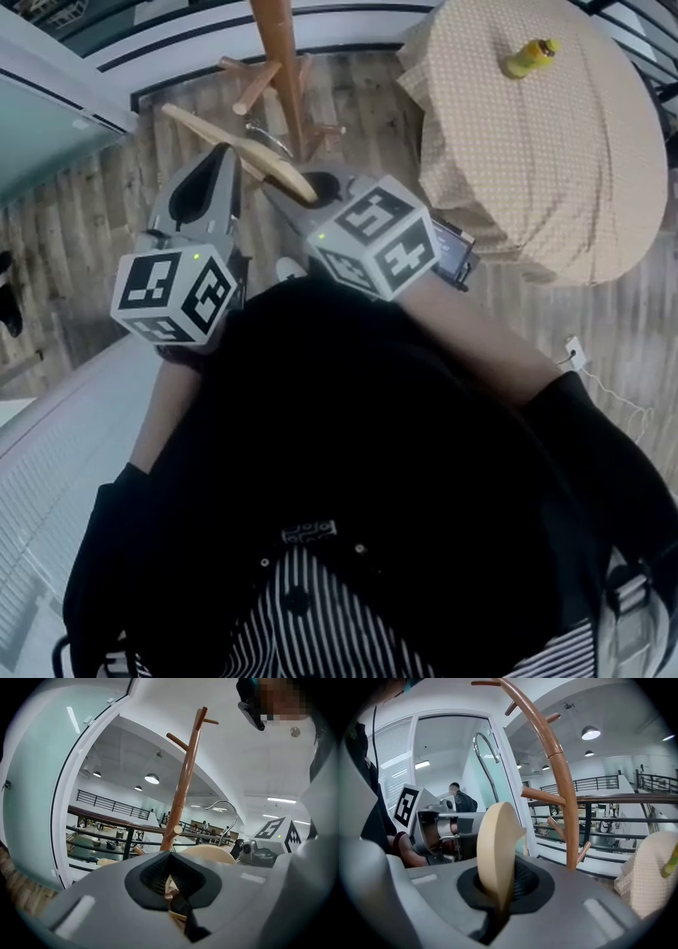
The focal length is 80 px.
Now determine: the spot at (446,769) or the coat rack at (557,768), which is farther from the camera? Reply in plain English.

The spot at (446,769) lies farther out.

From where the camera sits, does the spot at (444,838) lie nearer than the spot at (490,763)?

Yes

How long would a straight line from the coat rack at (557,768) to the spot at (448,835) be? Reply in plain English.

Just about 21.4 cm.

